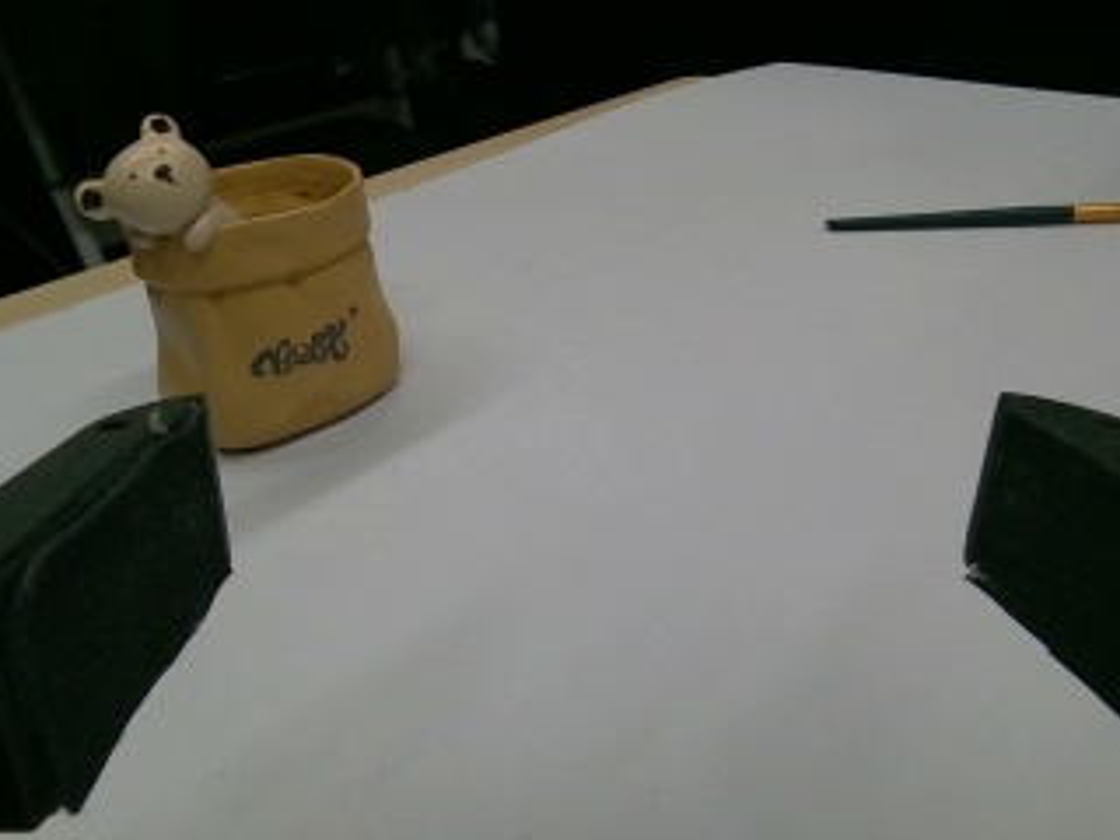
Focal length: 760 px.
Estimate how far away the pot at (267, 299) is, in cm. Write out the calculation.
True span: about 7.3 cm
Edge pixels: (153, 308), (367, 213)
Apparent span = sqrt((367 - 153)^2 + (308 - 213)^2) = 234 px
Distance from the camera = focal length * true span / apparent span = 760 * 7.3 / 234 = 23.7 cm
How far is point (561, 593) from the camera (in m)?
0.199
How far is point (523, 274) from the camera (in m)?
0.356
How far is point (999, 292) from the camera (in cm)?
30.8
